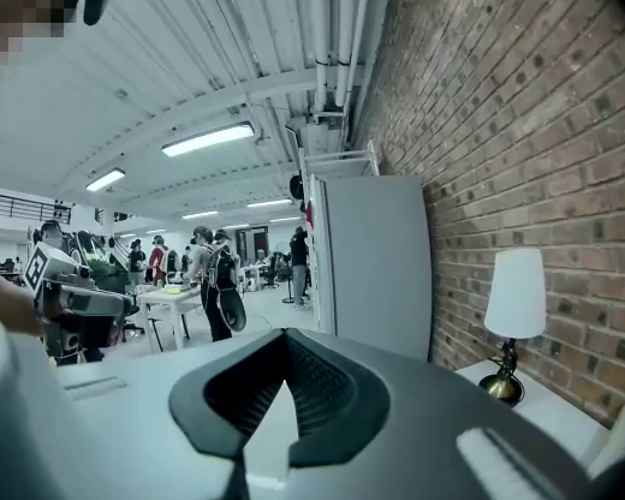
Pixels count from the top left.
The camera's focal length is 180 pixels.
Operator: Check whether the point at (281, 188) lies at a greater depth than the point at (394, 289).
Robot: yes
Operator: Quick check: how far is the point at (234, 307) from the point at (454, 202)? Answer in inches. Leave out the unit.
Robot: 78.2
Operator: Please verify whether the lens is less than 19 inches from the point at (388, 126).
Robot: no
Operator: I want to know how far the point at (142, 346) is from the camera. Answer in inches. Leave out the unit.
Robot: 65.0
